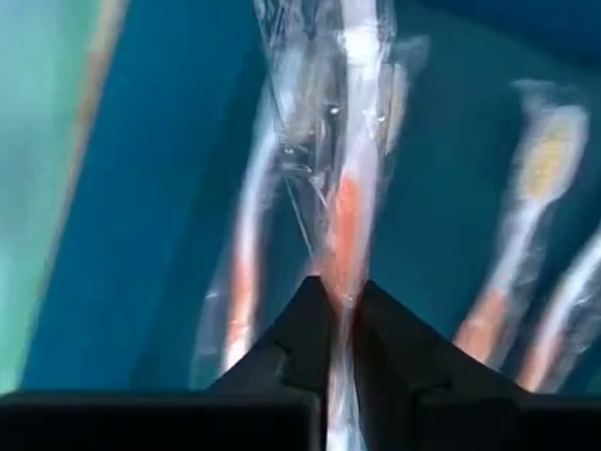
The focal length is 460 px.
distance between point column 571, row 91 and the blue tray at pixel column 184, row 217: 6 inches
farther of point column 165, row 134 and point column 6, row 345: point column 6, row 345
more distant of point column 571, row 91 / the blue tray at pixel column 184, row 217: the blue tray at pixel column 184, row 217
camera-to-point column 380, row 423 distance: 3 inches
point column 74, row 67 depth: 7 inches
